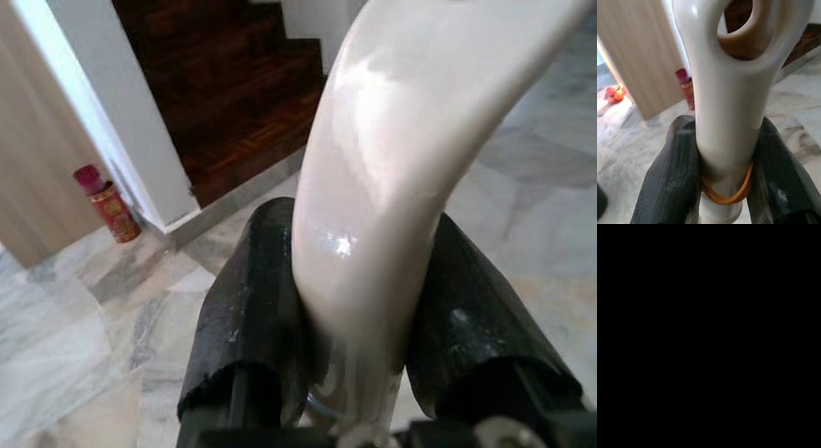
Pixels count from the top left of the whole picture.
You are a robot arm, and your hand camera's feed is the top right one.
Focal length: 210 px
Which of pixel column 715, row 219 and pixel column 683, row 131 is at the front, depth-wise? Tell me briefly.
Pretty sure it's pixel column 683, row 131.
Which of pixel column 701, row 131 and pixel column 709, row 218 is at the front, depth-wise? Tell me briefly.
Pretty sure it's pixel column 701, row 131.
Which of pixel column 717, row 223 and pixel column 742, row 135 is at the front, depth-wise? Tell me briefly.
Pretty sure it's pixel column 742, row 135.
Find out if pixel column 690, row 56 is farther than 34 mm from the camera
Yes
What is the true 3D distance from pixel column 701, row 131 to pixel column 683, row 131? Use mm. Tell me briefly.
Close to 10 mm.
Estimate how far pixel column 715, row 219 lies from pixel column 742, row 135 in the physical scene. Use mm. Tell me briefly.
I get 58 mm.
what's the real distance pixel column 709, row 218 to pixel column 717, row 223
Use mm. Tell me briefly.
They're about 6 mm apart.
